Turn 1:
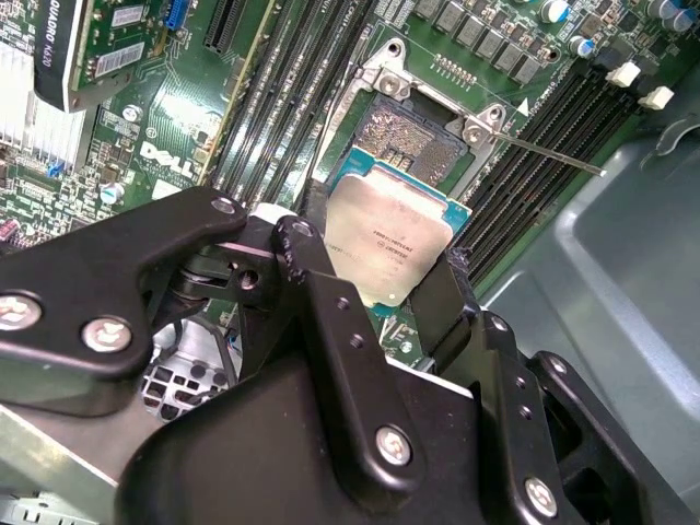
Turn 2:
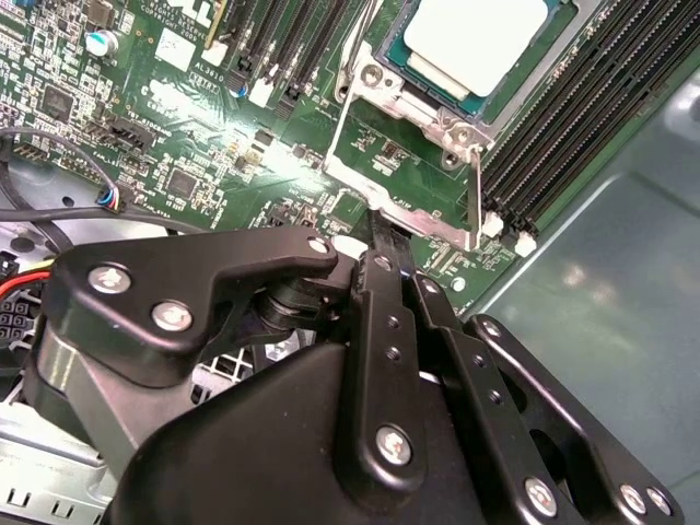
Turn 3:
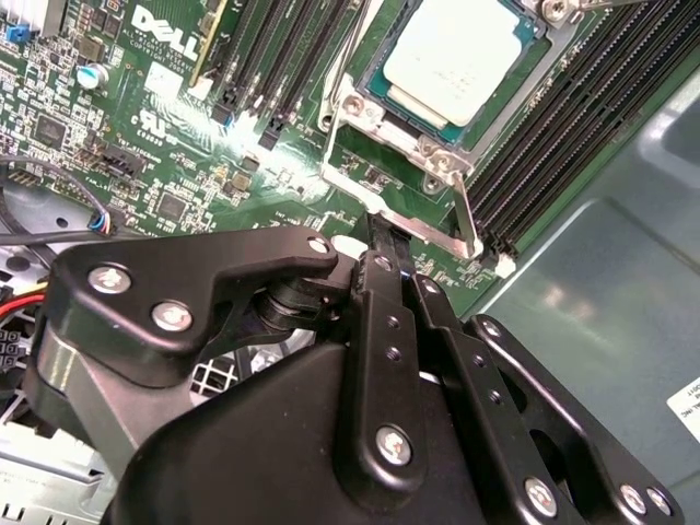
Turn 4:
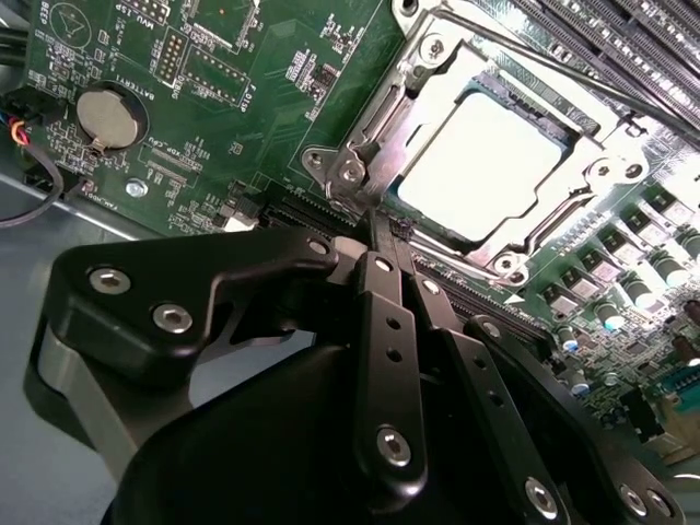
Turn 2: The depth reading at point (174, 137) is 0.190 m.
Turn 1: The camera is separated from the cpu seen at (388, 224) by 0.140 m.
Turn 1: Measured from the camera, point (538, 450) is 0.077 m away.
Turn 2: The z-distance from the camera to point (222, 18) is 0.139 m.
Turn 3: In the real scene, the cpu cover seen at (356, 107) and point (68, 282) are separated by 0.138 m, point to point.
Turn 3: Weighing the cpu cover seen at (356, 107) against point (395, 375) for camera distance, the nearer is point (395, 375).
